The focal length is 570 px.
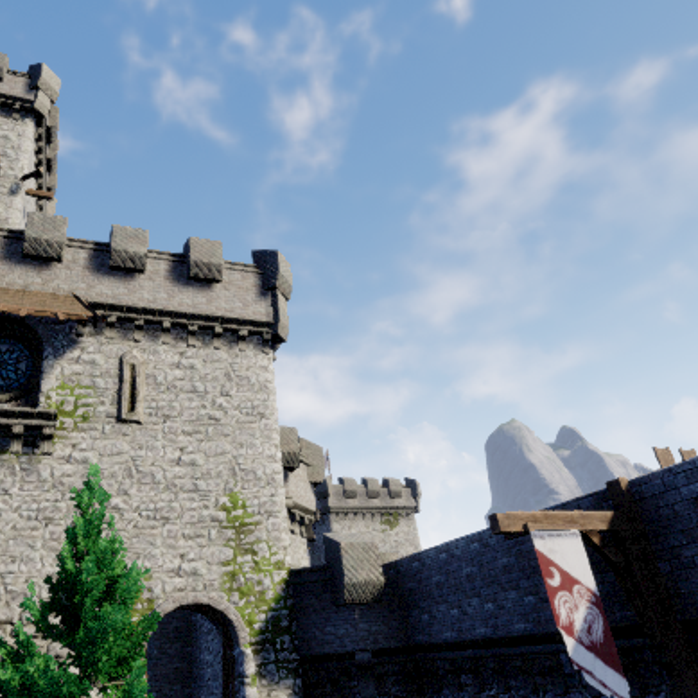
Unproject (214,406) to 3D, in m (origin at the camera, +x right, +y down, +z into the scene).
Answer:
(-5.01, 2.11, 20.48)

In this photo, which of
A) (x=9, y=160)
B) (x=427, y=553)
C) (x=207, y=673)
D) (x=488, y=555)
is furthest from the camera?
(x=9, y=160)

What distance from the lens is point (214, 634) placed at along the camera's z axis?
20.4 m

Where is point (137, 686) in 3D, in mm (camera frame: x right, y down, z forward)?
(-3204, 5068, 8230)

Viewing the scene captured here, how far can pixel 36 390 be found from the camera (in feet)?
59.6

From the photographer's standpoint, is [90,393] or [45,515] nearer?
[45,515]

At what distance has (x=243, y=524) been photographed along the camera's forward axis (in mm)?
18903

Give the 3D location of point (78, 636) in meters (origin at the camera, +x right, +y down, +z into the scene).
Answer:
(-4.16, 4.39, 8.27)

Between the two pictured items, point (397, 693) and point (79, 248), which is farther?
point (79, 248)

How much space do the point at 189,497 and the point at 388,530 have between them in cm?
4226

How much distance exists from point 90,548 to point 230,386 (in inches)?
463

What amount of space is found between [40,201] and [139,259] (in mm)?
19528

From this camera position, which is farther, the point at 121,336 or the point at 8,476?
the point at 121,336

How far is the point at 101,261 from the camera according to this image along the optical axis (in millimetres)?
20751

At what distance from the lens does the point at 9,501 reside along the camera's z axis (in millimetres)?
15985

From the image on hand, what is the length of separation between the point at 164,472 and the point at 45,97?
2412 centimetres

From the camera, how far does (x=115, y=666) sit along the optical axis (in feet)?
30.1

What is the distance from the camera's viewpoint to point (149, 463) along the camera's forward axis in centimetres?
1843

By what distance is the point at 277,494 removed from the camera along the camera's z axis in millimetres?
20018

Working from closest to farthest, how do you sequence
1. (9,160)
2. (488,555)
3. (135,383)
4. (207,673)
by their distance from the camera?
(488,555) < (135,383) < (207,673) < (9,160)

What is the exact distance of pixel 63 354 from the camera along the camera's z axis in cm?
1883

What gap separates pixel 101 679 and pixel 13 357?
13762 millimetres

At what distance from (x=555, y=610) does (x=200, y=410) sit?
13667 mm
